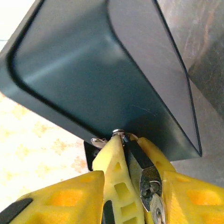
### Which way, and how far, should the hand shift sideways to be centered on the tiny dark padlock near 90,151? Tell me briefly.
Roughly 1.8 inches left.

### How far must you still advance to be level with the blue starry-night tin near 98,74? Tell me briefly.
0.6 inches in the pointing direction.

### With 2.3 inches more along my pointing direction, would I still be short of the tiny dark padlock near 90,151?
Yep.

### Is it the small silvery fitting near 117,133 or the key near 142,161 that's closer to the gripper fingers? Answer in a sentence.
My pick is the key.

